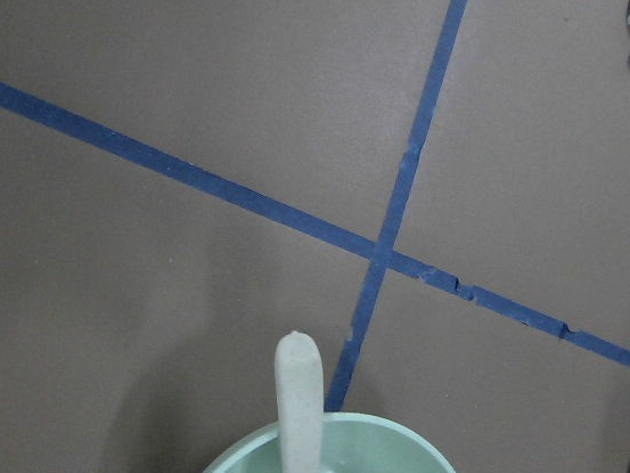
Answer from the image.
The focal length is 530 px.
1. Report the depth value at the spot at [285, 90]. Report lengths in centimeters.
26.5
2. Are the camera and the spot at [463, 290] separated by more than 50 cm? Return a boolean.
false
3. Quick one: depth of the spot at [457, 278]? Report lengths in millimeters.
288
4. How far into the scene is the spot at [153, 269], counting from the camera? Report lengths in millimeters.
236
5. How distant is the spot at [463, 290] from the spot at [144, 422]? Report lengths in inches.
6.9
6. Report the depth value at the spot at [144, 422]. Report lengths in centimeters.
23.0
